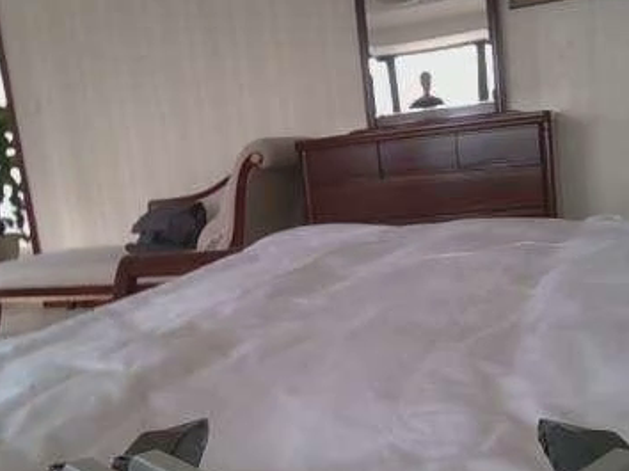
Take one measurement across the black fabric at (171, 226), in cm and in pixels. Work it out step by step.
Real size ≈ 37.8 cm
Edges: (134, 231), (204, 223)
Size in pixels = √((204 - 134)² + (231 - 223)²) = 70 px
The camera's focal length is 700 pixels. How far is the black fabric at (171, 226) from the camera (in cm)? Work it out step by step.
Depth = focal length × real size / size in pixels = 700 × 37.8 / 70 = 378.0 cm
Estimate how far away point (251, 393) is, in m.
0.59
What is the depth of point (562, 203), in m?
3.34
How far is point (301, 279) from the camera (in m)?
1.00
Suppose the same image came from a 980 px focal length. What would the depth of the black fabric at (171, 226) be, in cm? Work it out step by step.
Depth = focal length × real size / size in pixels = 980 × 37.8 / 70 = 529.2 cm
